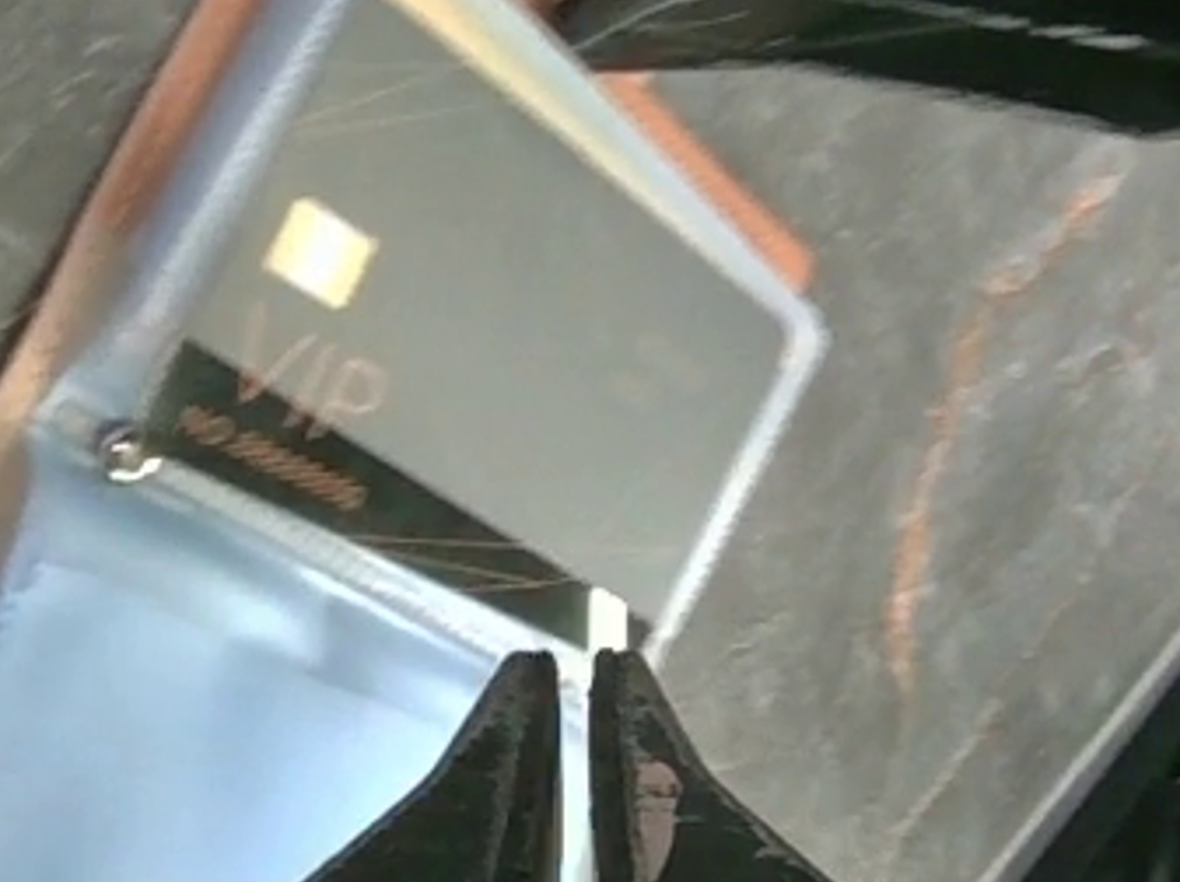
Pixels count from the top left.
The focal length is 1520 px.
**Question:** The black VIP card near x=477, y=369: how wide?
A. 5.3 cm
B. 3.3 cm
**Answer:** A

